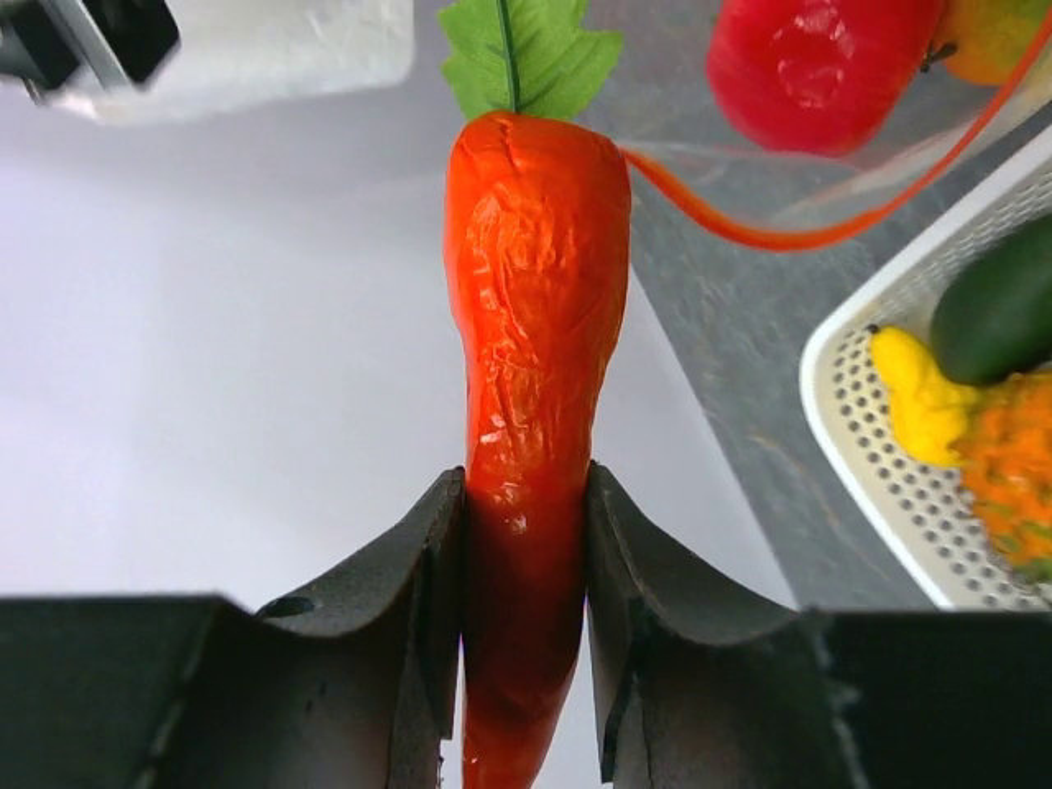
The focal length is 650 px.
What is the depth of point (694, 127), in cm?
51.6
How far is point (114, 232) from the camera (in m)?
0.57
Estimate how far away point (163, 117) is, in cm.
41.3
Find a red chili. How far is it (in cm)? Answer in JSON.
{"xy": [538, 198], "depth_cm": 11.9}
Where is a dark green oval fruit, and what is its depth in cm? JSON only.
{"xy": [992, 324], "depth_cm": 31.8}
